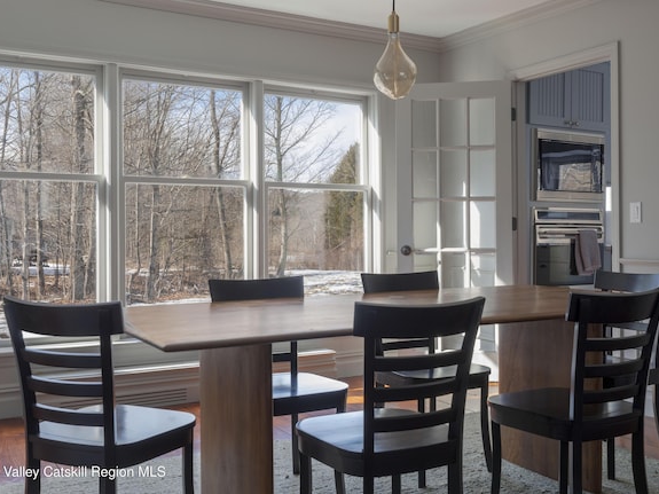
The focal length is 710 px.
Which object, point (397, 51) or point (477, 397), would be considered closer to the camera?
point (397, 51)

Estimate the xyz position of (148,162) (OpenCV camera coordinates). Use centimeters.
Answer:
(-112, -52, 434)

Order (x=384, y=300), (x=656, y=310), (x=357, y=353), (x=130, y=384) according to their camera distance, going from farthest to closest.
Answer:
(x=357, y=353) → (x=130, y=384) → (x=384, y=300) → (x=656, y=310)

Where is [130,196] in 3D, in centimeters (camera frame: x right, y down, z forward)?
(-121, -31, 428)

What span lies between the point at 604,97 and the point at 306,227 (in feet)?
9.16

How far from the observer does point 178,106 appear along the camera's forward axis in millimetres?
4418

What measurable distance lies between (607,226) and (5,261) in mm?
4657

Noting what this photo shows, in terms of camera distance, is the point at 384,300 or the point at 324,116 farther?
the point at 324,116

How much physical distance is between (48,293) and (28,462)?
2231mm

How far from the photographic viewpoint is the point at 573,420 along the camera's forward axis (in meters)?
2.13

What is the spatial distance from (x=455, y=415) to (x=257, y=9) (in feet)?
10.8

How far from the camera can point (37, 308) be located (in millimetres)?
1844

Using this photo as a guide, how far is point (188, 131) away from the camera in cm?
446

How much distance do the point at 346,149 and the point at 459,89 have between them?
882mm

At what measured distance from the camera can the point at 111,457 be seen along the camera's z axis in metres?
1.85

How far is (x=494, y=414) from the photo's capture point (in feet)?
7.79

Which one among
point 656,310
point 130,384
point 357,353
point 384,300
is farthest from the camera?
point 357,353

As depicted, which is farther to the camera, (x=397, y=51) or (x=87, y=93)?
(x=87, y=93)

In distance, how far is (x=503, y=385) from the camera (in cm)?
301

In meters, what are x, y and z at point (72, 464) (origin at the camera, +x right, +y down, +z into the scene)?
(-0.70, 0.59, 1.92)

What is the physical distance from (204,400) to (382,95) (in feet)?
11.1

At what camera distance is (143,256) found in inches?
170

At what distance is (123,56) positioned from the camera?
13.5 feet
